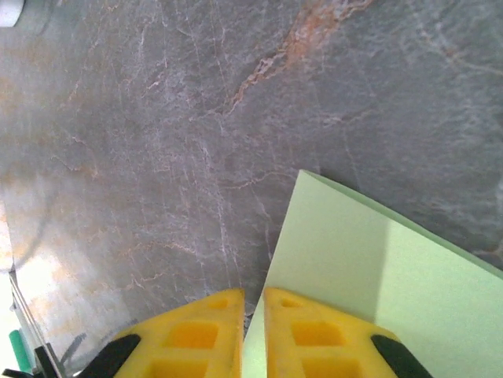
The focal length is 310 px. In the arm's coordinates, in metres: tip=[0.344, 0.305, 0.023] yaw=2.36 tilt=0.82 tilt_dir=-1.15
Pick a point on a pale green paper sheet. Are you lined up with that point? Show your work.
Pale green paper sheet: at (350, 253)
Going straight down, the gripper lands at: (265, 296)
Error right in the picture ≈ 0.028 m
Error up in the picture ≈ 0.023 m
Picture right, in the arm's axes = (cos(yaw), sin(yaw)) = (cos(2.36), sin(2.36)) = (-0.710, 0.704)
Picture up, in the arm's axes = (-sin(yaw), cos(yaw)) = (-0.704, -0.710)
Move = error right × picture right + error up × picture up = 0.028 × (-0.710, 0.704) + 0.023 × (-0.704, -0.710) = (-0.036, 0.003) m
Target = tip + move = (0.344, 0.305) + (-0.036, 0.003) = (0.308, 0.308) m
Distance to move = √((-0.036)² + 0.003²) = 0.036 m
Lined up (within 0.02 m)? 0.036 ≥ 0.02, so no
